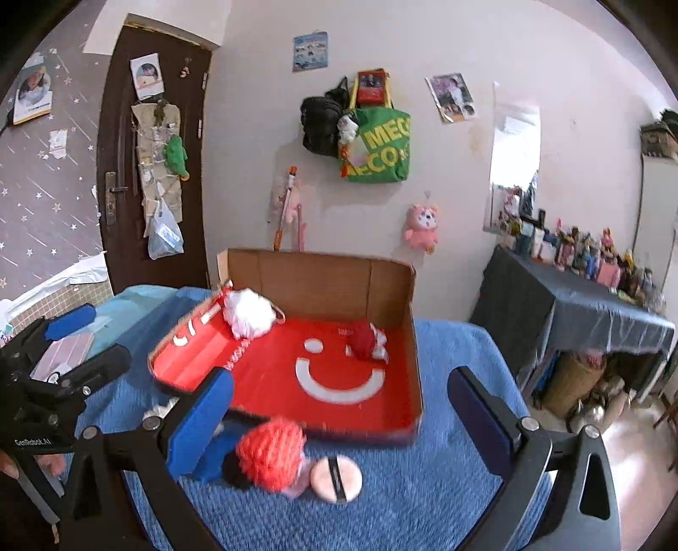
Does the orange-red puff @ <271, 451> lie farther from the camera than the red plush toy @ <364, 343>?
nope
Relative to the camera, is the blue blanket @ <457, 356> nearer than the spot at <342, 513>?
nope
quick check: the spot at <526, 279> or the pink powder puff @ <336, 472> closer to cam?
pink powder puff @ <336, 472>
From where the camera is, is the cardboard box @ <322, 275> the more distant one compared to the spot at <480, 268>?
nope
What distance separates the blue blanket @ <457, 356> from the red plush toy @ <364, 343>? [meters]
0.17
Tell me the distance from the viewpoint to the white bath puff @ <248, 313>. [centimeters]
42
